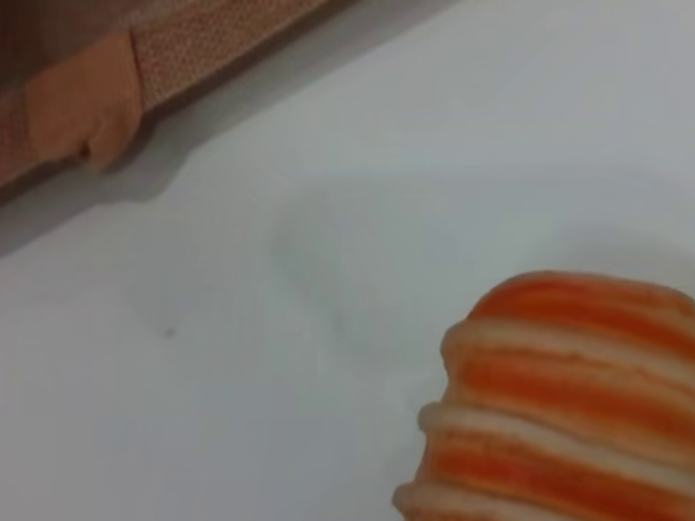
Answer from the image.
What's the z-distance of pixel (x=259, y=86) from the camera?
[a] 29.9 centimetres
[b] 18.3 centimetres
[c] 11.3 centimetres
[d] 48.6 centimetres
[a]
Who's farther from the camera here, pixel (x=671, y=187) or pixel (x=96, y=222)?
[a] pixel (x=96, y=222)
[b] pixel (x=671, y=187)
[a]
Let me check the distance from pixel (x=161, y=373) to pixel (x=429, y=394).
[a] 7.8 centimetres
[b] 4.9 centimetres
[a]
Is the distance from the camera to pixel (x=429, y=394) greater than the distance to pixel (x=195, y=238)?
[a] Yes
[b] No
[b]
